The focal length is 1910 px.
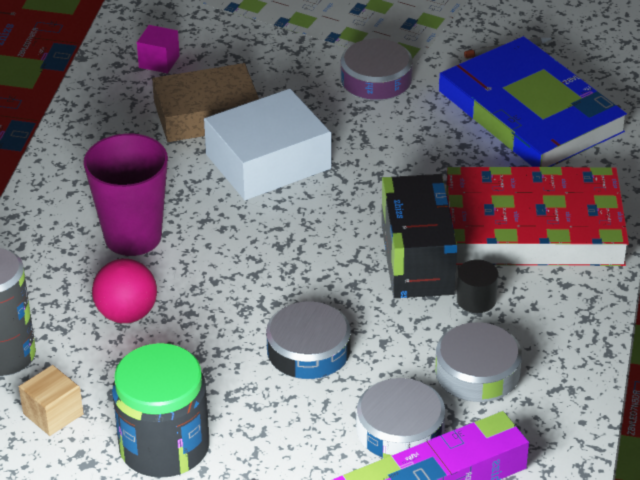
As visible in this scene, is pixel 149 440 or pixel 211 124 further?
pixel 211 124

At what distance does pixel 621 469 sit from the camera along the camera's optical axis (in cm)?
266.5

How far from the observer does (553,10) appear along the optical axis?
238.4 centimetres

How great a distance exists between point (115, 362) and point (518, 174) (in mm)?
497

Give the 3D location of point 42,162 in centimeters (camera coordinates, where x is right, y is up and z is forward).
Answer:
(-31.5, 8.8, 216.7)

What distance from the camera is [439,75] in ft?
7.371

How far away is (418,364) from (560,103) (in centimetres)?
43.4

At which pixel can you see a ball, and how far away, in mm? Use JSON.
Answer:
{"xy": [124, 291], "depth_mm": 1924}

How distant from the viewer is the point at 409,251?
195.1cm

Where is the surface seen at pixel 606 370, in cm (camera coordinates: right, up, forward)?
(28.8, -13.1, 191.4)

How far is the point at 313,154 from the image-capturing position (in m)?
2.126

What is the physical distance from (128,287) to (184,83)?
373 mm

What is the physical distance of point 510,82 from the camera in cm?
222.9

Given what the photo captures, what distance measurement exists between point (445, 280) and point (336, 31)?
490 mm

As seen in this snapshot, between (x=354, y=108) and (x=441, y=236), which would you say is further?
(x=354, y=108)

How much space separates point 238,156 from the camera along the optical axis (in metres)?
2.088

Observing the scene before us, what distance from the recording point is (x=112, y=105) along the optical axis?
224.5 cm

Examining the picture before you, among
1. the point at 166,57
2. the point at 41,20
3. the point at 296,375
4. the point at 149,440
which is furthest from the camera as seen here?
the point at 41,20
